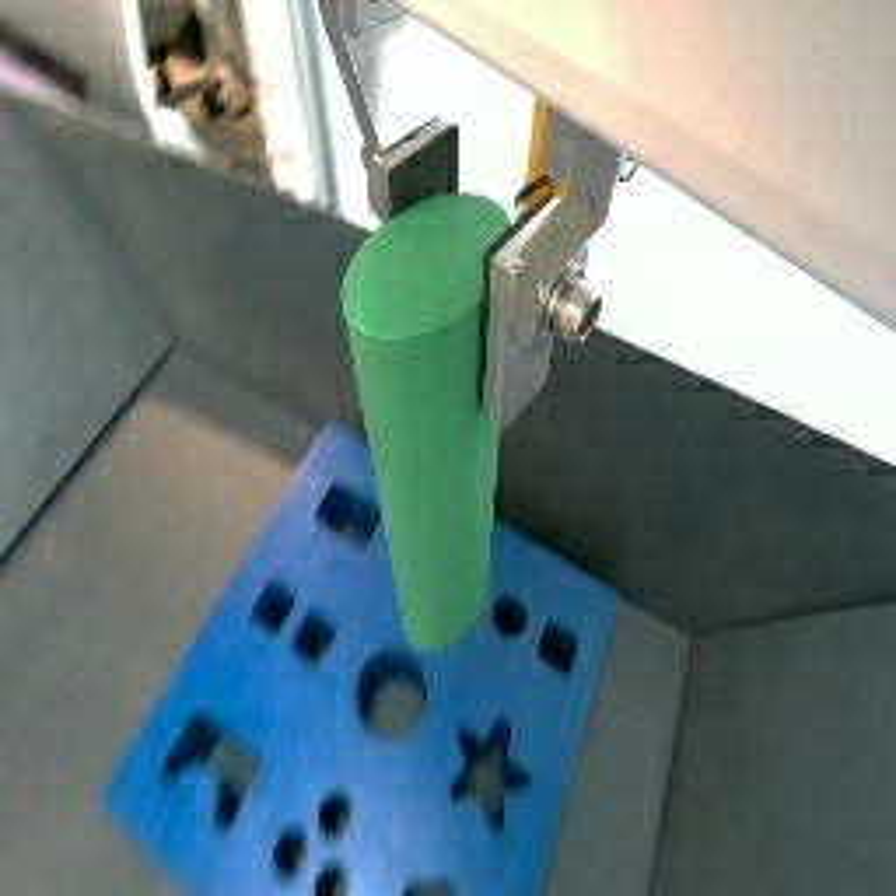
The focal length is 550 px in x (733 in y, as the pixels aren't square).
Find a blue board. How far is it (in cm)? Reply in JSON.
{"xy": [299, 743], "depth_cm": 31.6}
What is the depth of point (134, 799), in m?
0.302
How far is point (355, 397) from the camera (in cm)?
44.2
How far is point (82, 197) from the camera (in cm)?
47.2
